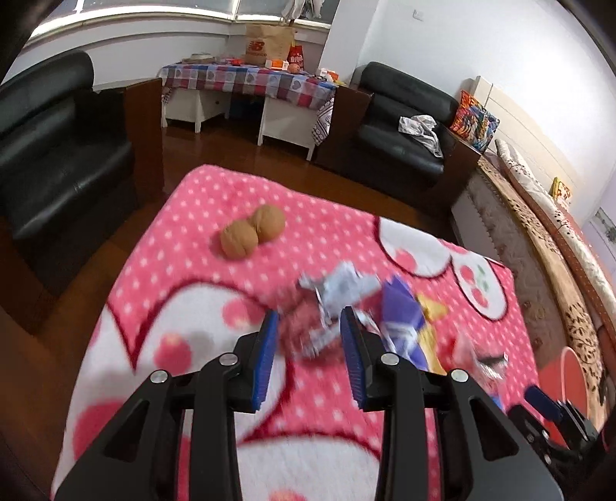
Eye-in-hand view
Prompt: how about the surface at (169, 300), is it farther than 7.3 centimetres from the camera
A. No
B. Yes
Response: B

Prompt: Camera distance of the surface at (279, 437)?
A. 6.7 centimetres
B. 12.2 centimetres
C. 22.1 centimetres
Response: B

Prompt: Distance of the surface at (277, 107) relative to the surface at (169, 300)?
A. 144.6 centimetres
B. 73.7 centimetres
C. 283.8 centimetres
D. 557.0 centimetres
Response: A

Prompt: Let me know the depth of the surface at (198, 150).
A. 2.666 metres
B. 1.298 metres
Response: B

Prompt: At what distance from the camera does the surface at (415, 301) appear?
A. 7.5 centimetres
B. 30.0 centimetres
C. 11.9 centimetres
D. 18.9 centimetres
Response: D

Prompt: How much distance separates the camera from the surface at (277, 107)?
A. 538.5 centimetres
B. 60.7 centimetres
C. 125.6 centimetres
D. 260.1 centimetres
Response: C

